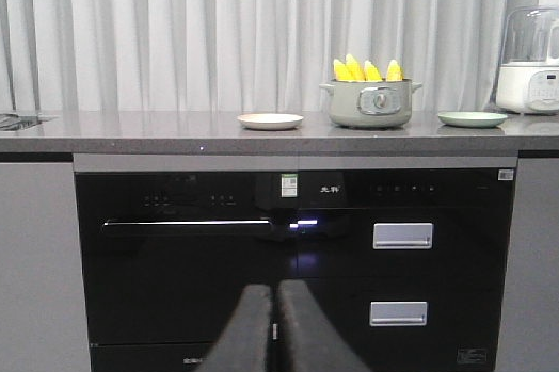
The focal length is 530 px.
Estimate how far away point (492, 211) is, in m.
1.462
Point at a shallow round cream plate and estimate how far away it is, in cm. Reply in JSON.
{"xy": [255, 122], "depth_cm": 148.1}
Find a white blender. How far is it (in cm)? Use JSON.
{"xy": [534, 55], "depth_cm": 186.1}
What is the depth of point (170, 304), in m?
1.480
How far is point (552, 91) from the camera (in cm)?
179.9
